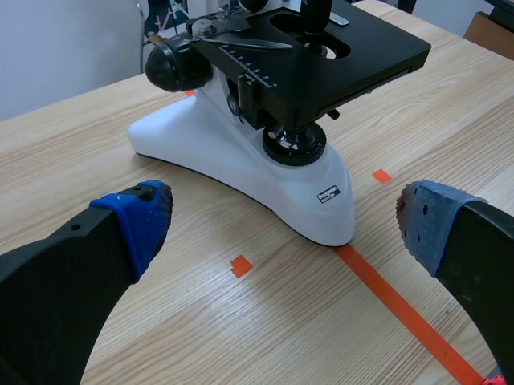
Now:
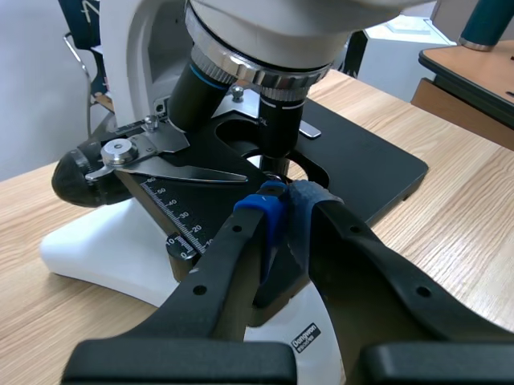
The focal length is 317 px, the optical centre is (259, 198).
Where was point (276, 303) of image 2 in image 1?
[306, 111]
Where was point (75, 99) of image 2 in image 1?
[129, 39]
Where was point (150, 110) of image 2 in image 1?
[220, 7]
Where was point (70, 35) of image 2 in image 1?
out of view
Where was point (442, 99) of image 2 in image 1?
[497, 34]
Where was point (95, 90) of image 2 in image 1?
[147, 29]
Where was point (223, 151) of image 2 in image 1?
[275, 31]
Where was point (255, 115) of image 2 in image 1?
[299, 10]
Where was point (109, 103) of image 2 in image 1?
[161, 42]
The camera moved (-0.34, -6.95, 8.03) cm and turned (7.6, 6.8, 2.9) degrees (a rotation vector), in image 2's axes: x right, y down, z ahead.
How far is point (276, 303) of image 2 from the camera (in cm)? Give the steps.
Same point in image 1: (306, 111)
Lens distortion: small
Without the rotation = (306, 111) rotated by (-7.6, -6.8, -2.9) degrees = (264, 154)
Shift in y = 154 − 303 = -149 px
Pixels from centre = 154 − 198 = -44 px
Depth = (focal length × move down − pixels from centre × move ahead) ÷ shift = (317 × (-6.95) − (-44) × 8.03) ÷ (-149) = (-2203.15 − (-353.32)) ÷ (-149) = -1849.83 ÷ (-149) = 12.4 cm
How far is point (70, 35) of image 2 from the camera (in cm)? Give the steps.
Same point in image 1: out of view, so can't triangulate
Estimated depth ≈ 117.0 cm
